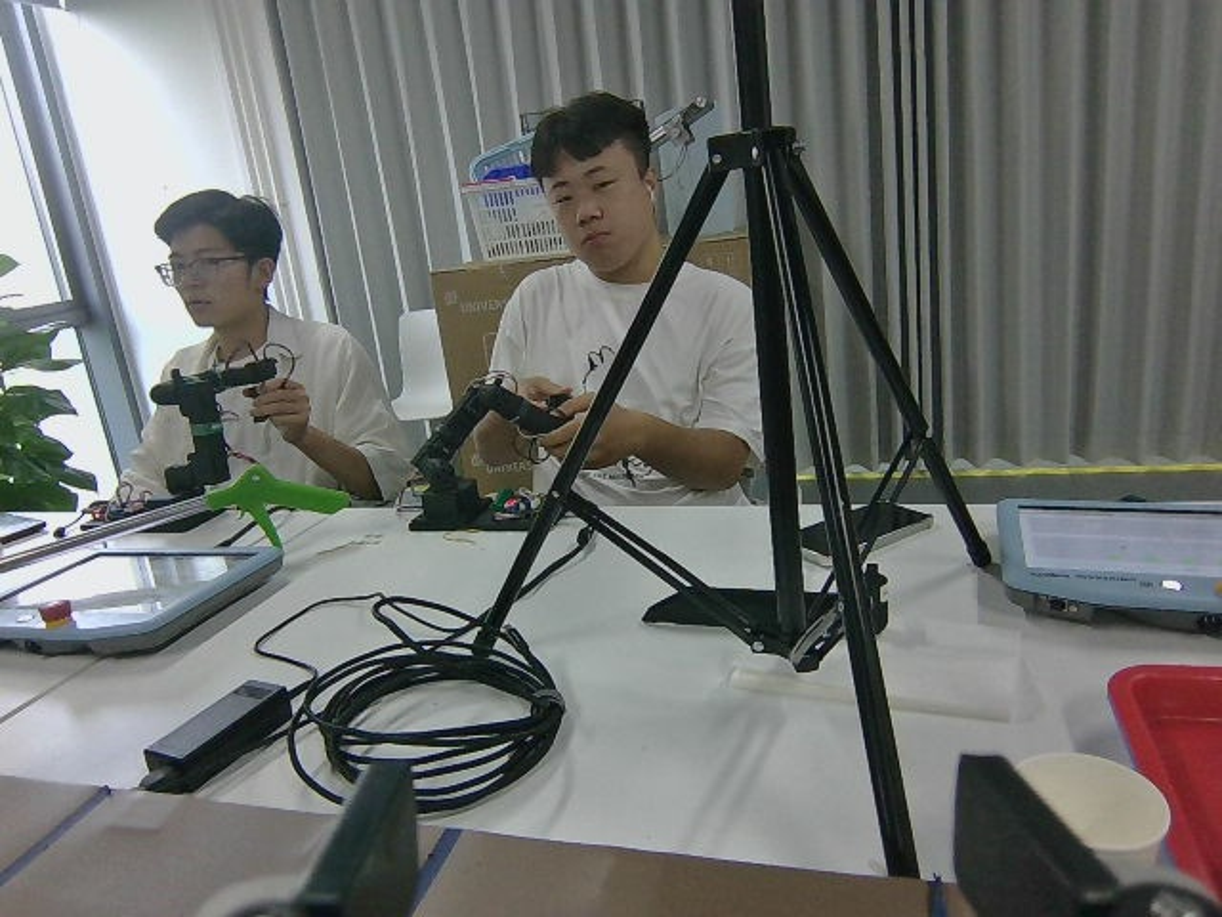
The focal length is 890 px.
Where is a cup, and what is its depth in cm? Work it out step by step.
Location: (1117, 812)
Edges: (1058, 753), (1158, 853)
Apparent size = sqrt((1158 - 1058)^2 + (853 - 753)^2) = 141 px
Real size: about 6.5 cm
Depth = focal length * real size / apparent size = 890 * 6.5 / 141 = 41.0 cm
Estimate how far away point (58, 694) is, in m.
0.836
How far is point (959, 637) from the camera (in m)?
0.743
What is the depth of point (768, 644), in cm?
69.2
